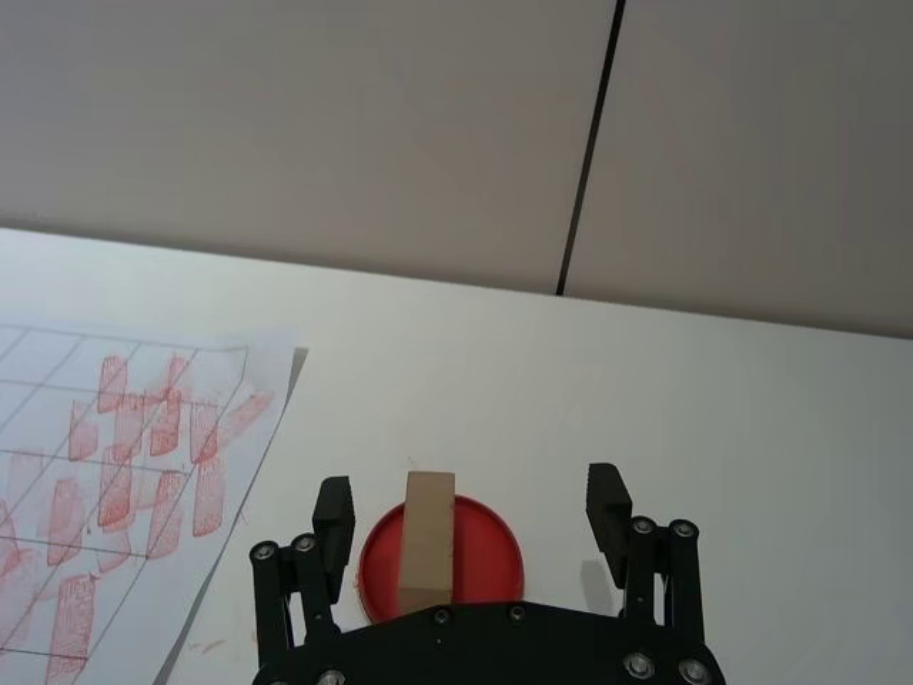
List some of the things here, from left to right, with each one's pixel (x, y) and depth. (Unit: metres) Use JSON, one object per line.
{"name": "white paper sheet", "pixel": [130, 458], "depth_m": 0.264}
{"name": "red round dish", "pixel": [488, 567], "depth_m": 0.232}

